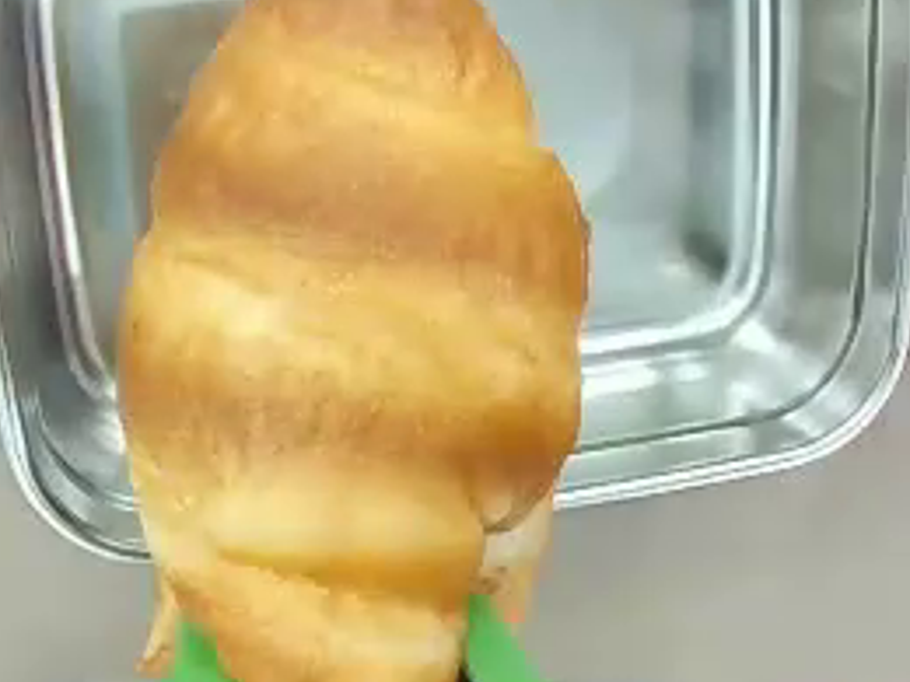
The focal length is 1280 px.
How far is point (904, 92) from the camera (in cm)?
23.8
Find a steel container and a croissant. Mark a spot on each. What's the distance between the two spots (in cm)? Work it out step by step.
Steel container: pixel (880, 197), depth: about 25.1 cm
Croissant: pixel (348, 337), depth: about 11.6 cm
Offset in the image plane: about 11.5 cm
Depth offset = 25.1 - 11.6 = 13.5 cm
Total distance = sqrt(offset in the image plane^2 + depth offset^2) = sqrt(11.5^2 + 13.5^2) = 17.7 cm
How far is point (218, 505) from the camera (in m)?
0.12
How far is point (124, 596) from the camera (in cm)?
29.8
